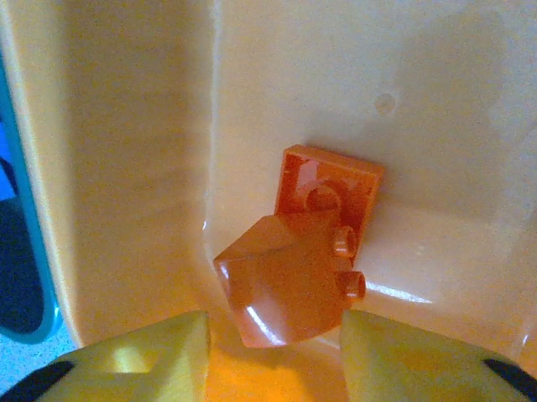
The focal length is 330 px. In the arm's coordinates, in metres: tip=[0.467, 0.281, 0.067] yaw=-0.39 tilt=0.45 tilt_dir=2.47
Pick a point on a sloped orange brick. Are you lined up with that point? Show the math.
Sloped orange brick: pixel (285, 288)
Spot straight below the gripper: (277, 321)
Error right in the image ≈ 0.000 m
Error up in the image ≈ 0.010 m
Image right, in the arm's axes = (cos(yaw), sin(yaw)) = (cos(-0.39), sin(-0.39)) = (0.925, -0.380)
Image up, in the arm's axes = (-sin(yaw), cos(yaw)) = (0.380, 0.925)
Move = error right * image right + error up * image up = 0.000 * (0.925, -0.380) + 0.010 * (0.380, 0.925) = (0.004, 0.009) m
Goal = tip + move = (0.467, 0.281) + (0.004, 0.009) = (0.471, 0.290) m
Distance to move = sqrt(0.004^2 + 0.009^2) = 0.010 m
Lined up (within 0.02 m)? 0.010 < 0.02, so yes
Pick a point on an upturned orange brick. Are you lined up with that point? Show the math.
Upturned orange brick: pixel (331, 188)
Spot straight below the gripper: (277, 321)
Error right in the image ≈ 0.006 m
Error up in the image ≈ 0.033 m
Image right, in the arm's axes = (cos(yaw), sin(yaw)) = (cos(-0.39), sin(-0.39)) = (0.925, -0.380)
Image up, in the arm's axes = (-sin(yaw), cos(yaw)) = (0.380, 0.925)
Move = error right * image right + error up * image up = 0.006 * (0.925, -0.380) + 0.033 * (0.380, 0.925) = (0.018, 0.028) m
Goal = tip + move = (0.467, 0.281) + (0.018, 0.028) = (0.485, 0.309) m
Distance to move = sqrt(0.018^2 + 0.028^2) = 0.033 m
Lined up (within 0.02 m)? 0.033 >= 0.02, so no
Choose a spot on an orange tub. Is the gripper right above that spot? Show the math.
Orange tub: pixel (126, 167)
Spot straight below the gripper: (277, 321)
Error right in the image ≈ -0.059 m
Error up in the image ≈ 0.039 m
Image right, in the arm's axes = (cos(yaw), sin(yaw)) = (cos(-0.39), sin(-0.39)) = (0.925, -0.380)
Image up, in the arm's axes = (-sin(yaw), cos(yaw)) = (0.380, 0.925)
Move = error right * image right + error up * image up = -0.059 * (0.925, -0.380) + 0.039 * (0.380, 0.925) = (-0.040, 0.058) m
Goal = tip + move = (0.467, 0.281) + (-0.040, 0.058) = (0.427, 0.339) m
Distance to move = sqrt((-0.040)^2 + 0.058^2) = 0.070 m
Lined up (within 0.02 m)? 0.070 >= 0.02, so no
